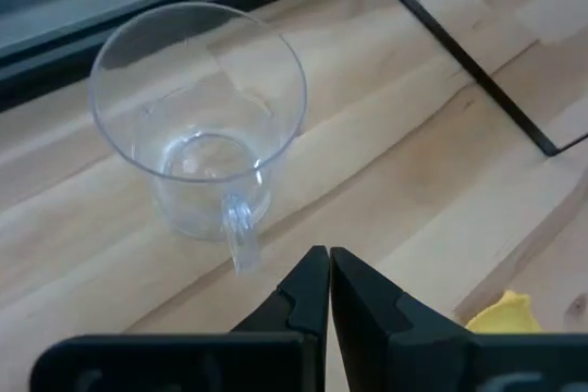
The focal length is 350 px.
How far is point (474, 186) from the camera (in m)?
0.23
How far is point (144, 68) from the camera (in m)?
0.22
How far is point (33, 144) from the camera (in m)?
0.19
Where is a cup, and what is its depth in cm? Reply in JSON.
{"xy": [198, 82], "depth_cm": 22.8}
